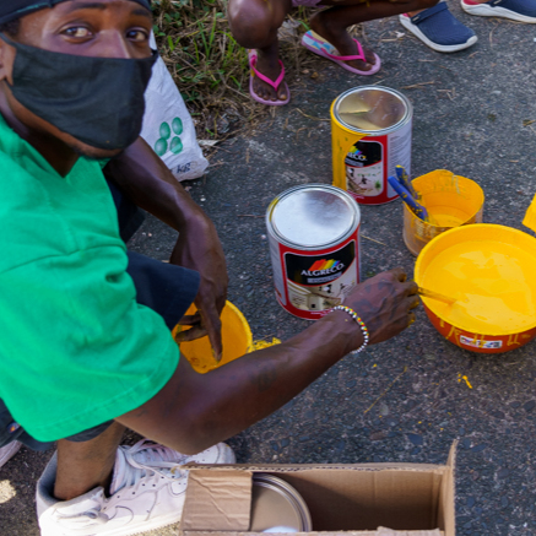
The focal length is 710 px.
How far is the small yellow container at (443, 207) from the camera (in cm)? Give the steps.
Edges: (418, 176), (418, 254)
Real size: about 27.6 cm
Size in the image = 254 - 176 = 78 px
Depth = focal length * real size / size in the image = 710 * 27.6 / 78 = 251.2 cm
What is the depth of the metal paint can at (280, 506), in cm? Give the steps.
Edges: (250, 519), (311, 519)
Real size: about 12.9 cm
Size in the image = 311 - 250 = 61 px
Depth = focal length * real size / size in the image = 710 * 12.9 / 61 = 150.1 cm
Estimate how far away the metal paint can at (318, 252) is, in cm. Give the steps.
Edges: (312, 183), (312, 320)
Real size: about 39.7 cm
Size in the image = 320 - 183 = 137 px
Depth = focal length * real size / size in the image = 710 * 39.7 / 137 = 205.7 cm
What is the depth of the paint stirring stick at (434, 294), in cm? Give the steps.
Edges: (417, 290), (456, 302)
Real size: about 11.3 cm
Size in the image = sqrt((456 - 417)^2 + (302 - 290)^2) = 41 px
Depth = focal length * real size / size in the image = 710 * 11.3 / 41 = 195.7 cm
